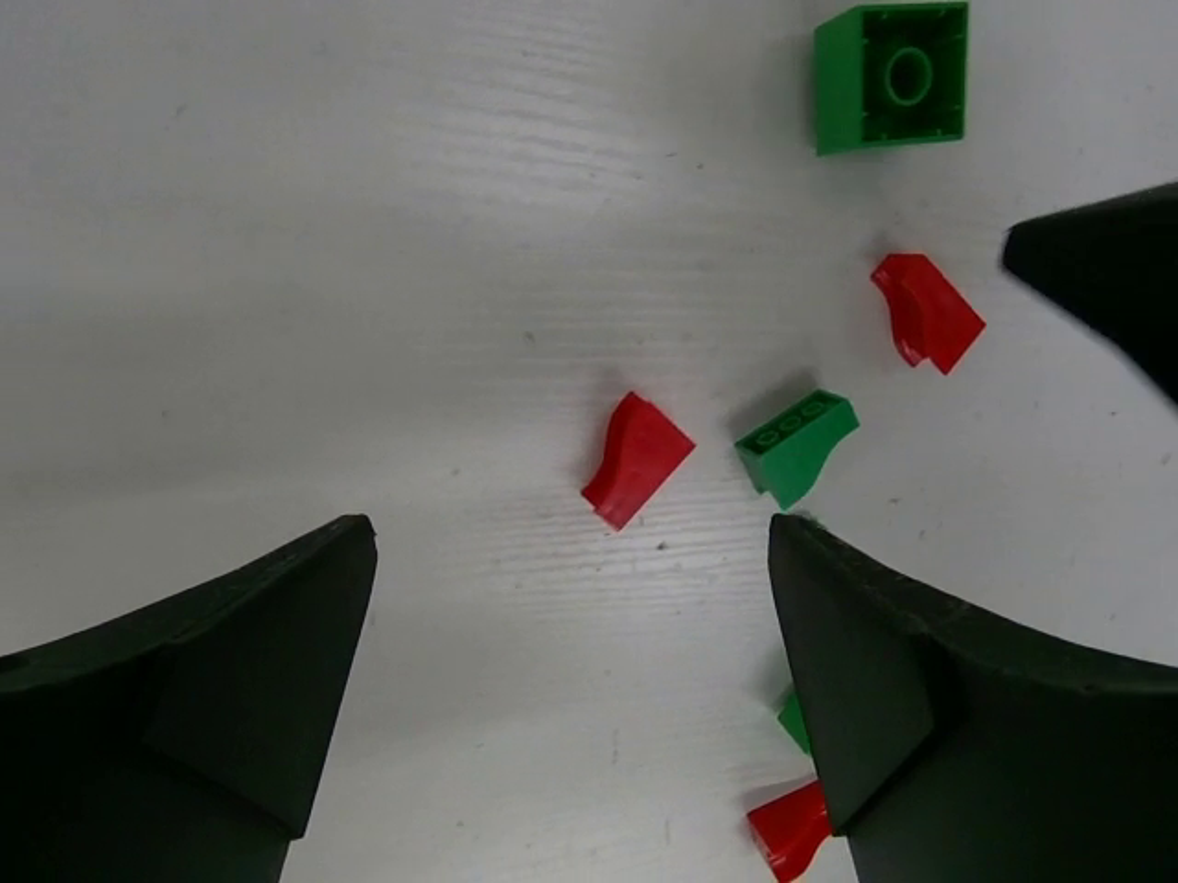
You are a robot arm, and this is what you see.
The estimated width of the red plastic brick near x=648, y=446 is 1.9cm.
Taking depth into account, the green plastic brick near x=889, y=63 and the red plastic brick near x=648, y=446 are 11.1cm apart.
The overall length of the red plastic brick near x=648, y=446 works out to 3.2cm.
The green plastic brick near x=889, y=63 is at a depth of 17.4cm.
